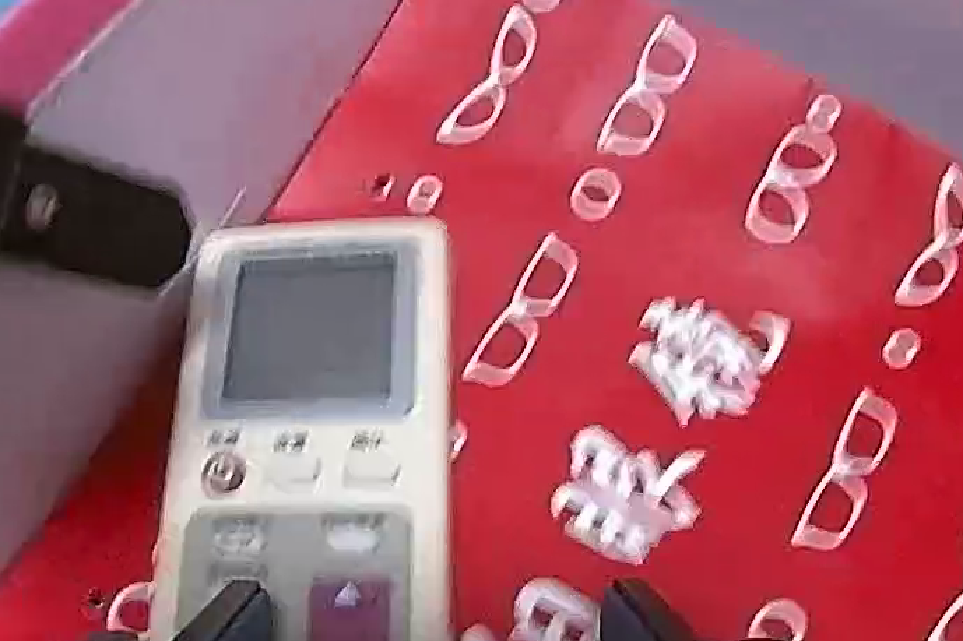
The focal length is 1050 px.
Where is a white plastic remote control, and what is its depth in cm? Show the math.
Position in the image: (306, 504)
Edges: (154, 558), (449, 559)
Size in the image = sqrt((449 - 154)^2 + (559 - 558)^2) = 295 px
Physical size ≈ 5.3 cm
Depth = focal length * physical size / size in the image = 1050 * 5.3 / 295 = 18.9 cm
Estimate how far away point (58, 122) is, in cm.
16.0
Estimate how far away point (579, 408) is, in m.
0.202
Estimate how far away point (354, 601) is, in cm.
17.5
